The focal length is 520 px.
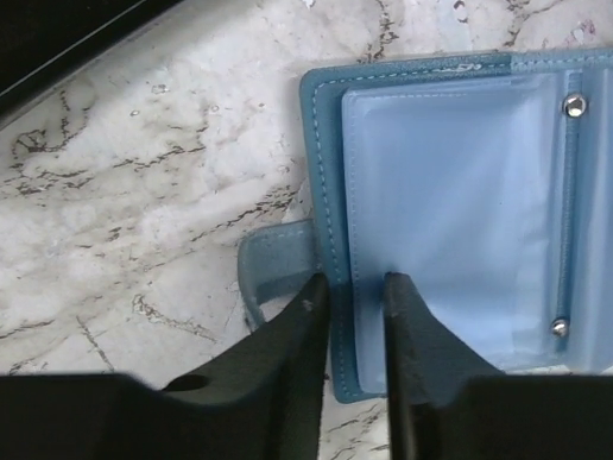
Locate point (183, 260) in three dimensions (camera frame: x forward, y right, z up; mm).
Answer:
(150, -33, -9)

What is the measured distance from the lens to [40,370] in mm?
162

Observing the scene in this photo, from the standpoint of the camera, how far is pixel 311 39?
0.433 ft

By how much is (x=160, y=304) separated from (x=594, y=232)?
5.02 inches

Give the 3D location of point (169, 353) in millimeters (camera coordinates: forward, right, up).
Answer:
(160, -40, -36)

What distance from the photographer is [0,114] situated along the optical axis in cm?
10.5

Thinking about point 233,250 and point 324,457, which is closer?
point 233,250

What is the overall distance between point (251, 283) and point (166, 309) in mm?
25

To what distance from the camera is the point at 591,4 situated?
0.429 feet

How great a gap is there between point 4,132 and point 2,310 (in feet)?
0.161

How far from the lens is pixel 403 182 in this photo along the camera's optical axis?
0.453 feet

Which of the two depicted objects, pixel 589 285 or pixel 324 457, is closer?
pixel 589 285

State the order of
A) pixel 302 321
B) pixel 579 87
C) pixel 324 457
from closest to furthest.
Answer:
pixel 302 321
pixel 579 87
pixel 324 457

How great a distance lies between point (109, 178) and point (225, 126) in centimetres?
3.3

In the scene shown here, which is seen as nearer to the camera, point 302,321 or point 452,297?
point 302,321

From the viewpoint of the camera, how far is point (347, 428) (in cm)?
17.3

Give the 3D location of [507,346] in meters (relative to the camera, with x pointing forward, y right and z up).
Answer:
(0.157, 0.064, -0.037)

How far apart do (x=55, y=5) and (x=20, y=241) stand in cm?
7.3

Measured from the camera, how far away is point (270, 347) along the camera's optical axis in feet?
0.302

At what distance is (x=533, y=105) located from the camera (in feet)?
0.433

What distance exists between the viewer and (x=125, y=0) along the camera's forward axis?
0.097m

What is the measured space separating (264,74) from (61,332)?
92 mm

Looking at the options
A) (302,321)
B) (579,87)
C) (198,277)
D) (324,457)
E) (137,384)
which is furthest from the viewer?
(324,457)
